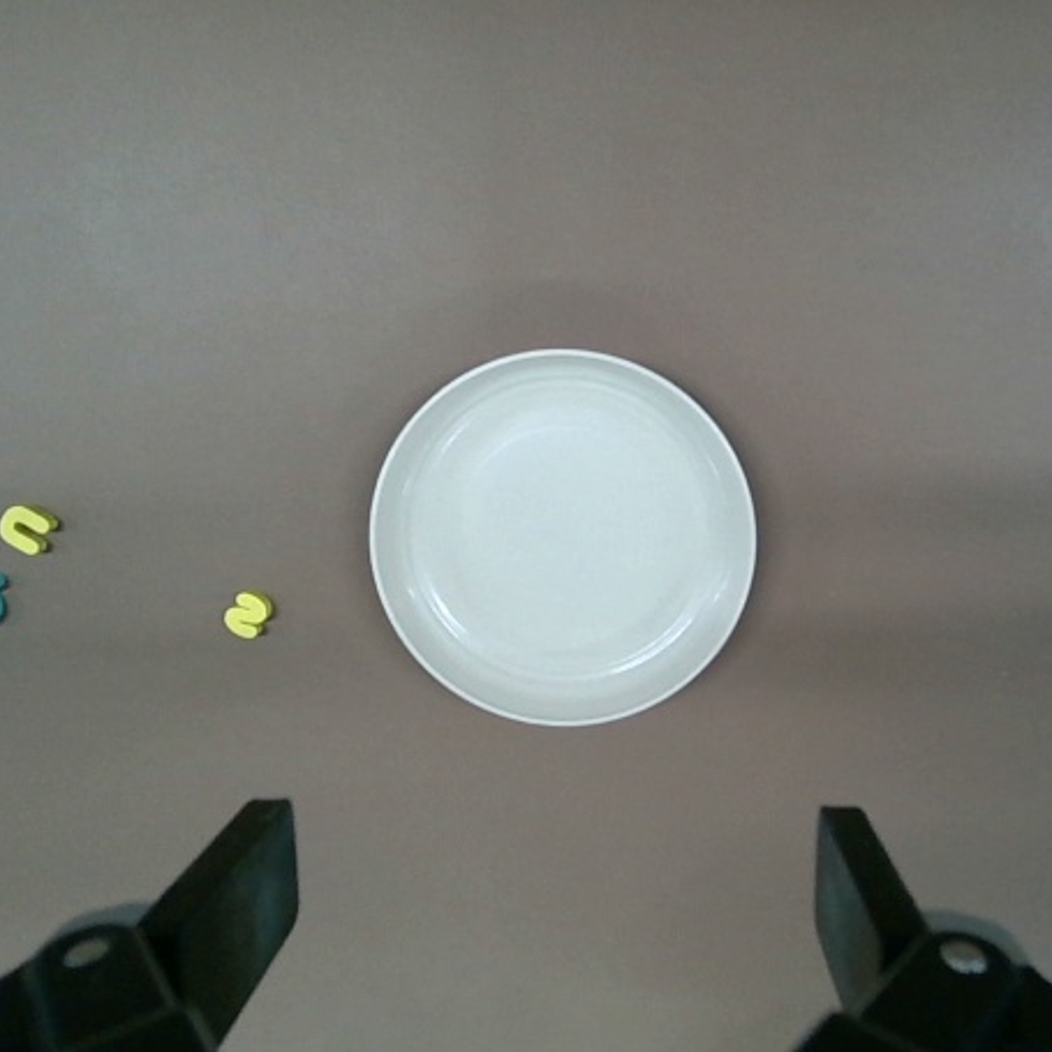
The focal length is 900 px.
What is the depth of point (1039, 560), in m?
0.483
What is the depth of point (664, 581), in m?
0.483
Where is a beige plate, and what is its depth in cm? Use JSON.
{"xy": [560, 537], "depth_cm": 48.0}
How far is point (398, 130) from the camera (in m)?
0.447
